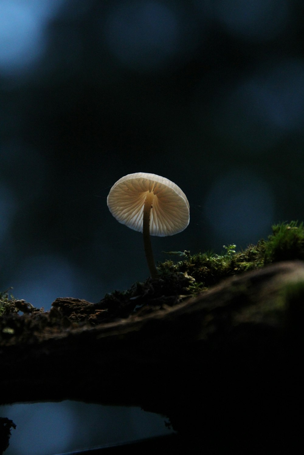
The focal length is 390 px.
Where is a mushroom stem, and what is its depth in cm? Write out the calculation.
Position in the image: (147, 234)
Opposite edges: (147, 192), (151, 277)
Span in the image = √((151 − 147)² + (277 − 192)²) = 85 px
Real span ≈ 2.3 cm
Depth = focal length × real span / span in the image = 390 × 2.3 / 85 = 10.6 cm
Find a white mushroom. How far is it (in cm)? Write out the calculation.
Position in the image: (149, 207)
Opposite edges: (122, 177), (173, 234)
Span in the image = √((173 − 122)² + (234 − 177)²) = 76 px
Real span ≈ 2.2 cm
Depth = focal length × real span / span in the image = 390 × 2.2 / 76 = 11.3 cm
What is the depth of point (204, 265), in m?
0.090
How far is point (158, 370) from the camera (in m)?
0.061
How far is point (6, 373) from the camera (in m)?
0.066
